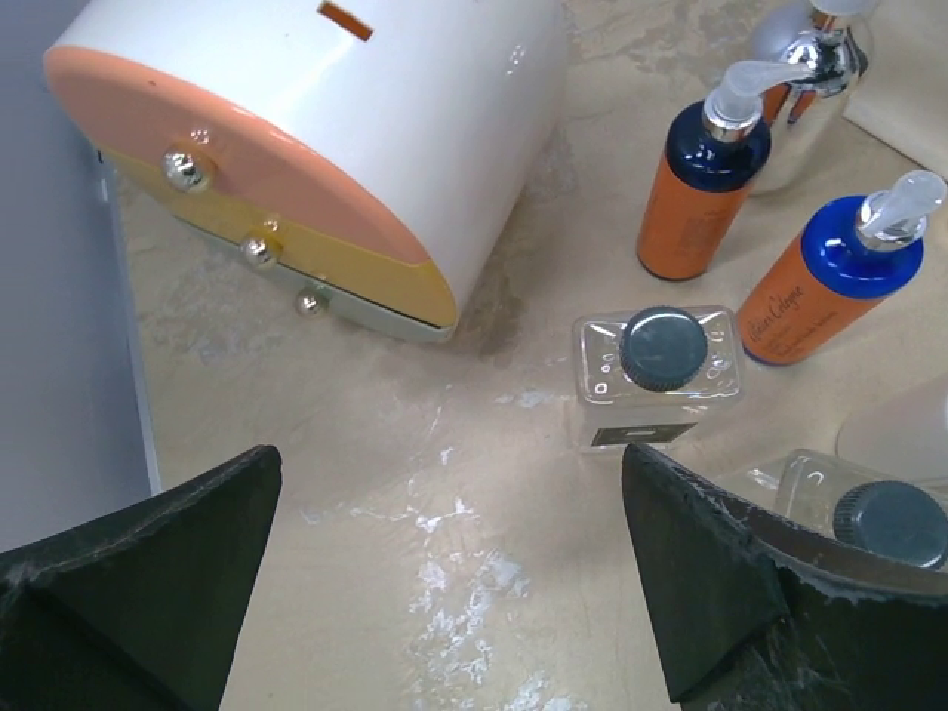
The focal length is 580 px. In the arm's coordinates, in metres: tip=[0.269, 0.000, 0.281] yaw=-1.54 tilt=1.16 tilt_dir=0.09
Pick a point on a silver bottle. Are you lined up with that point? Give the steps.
Silver bottle: at (824, 36)
Where the gripper would land if lowered vertically: (520, 519)
Gap right in the picture ≈ 0.188 m
Gap up in the picture ≈ 0.251 m
Picture right, in the arm's axes = (cos(yaw), sin(yaw)) = (cos(-1.54), sin(-1.54)) = (0.031, -1.000)
Picture up, in the arm's axes = (-sin(yaw), cos(yaw)) = (1.000, 0.031)
Move = gap right × picture right + gap up × picture up = 0.188 × (0.031, -1.000) + 0.251 × (1.000, 0.031) = (0.257, -0.180) m
New position = tip + move = (0.269, 0.000) + (0.257, -0.180) = (0.526, -0.180) m
Length of the move = √(0.257² + (-0.180)²) = 0.314 m
Lined up (within 0.02 m)? 0.314 ≥ 0.02, so no
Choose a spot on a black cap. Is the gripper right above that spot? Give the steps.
Black cap: at (662, 348)
Where the gripper would land if lowered vertically: (520, 519)
Gap right in the picture ≈ 0.073 m
Gap up in the picture ≈ 0.058 m
Picture right, in the arm's axes = (cos(yaw), sin(yaw)) = (cos(-1.54), sin(-1.54)) = (0.031, -1.000)
Picture up, in the arm's axes = (-sin(yaw), cos(yaw)) = (1.000, 0.031)
Move = gap right × picture right + gap up × picture up = 0.073 × (0.031, -1.000) + 0.058 × (1.000, 0.031) = (0.060, -0.071) m
New position = tip + move = (0.269, 0.000) + (0.060, -0.071) = (0.329, -0.071) m
Length of the move = √(0.060² + (-0.071)²) = 0.093 m
Lined up (within 0.02 m)? 0.093 ≥ 0.02, so no
